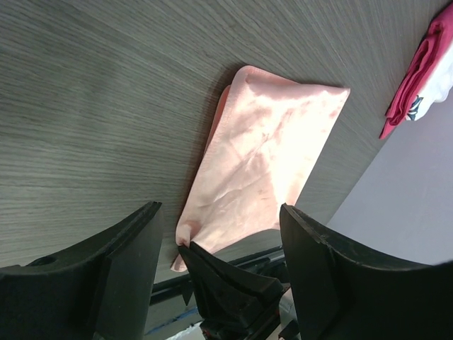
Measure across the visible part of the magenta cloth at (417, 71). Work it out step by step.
Physical span ≈ 4.0 cm
Endpoints: (409, 67), (428, 77)
Span in the image = √((428 − 409)² + (77 − 67)²) = 21 px
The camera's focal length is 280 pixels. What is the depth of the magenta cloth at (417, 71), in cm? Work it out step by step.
Distance = focal length × physical span / span in the image = 280 × 4.0 / 21 = 53.3 cm
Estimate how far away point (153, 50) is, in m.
0.167
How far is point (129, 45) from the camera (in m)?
0.156
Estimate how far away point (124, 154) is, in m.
0.194
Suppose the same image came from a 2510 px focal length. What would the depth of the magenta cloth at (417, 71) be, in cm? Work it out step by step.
Distance = focal length × physical span / span in the image = 2510 × 4.0 / 21 = 478.1 cm
